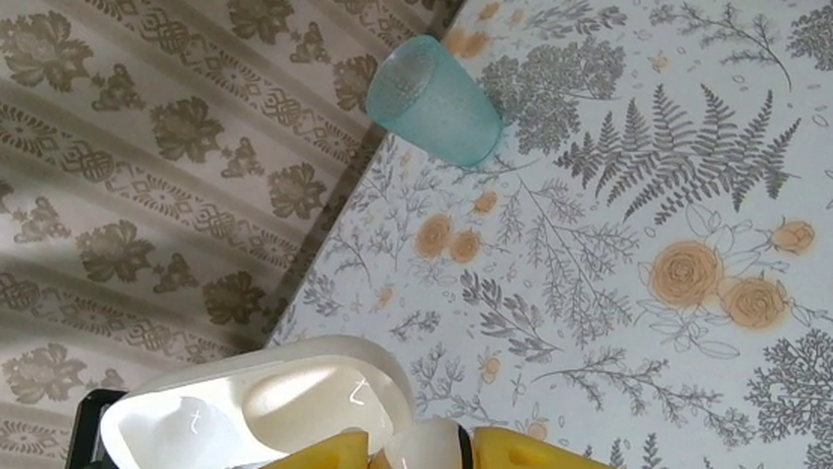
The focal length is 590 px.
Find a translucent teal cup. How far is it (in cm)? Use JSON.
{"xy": [423, 98], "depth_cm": 42.0}
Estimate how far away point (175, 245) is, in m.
0.61
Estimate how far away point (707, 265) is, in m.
0.33
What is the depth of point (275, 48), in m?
0.61
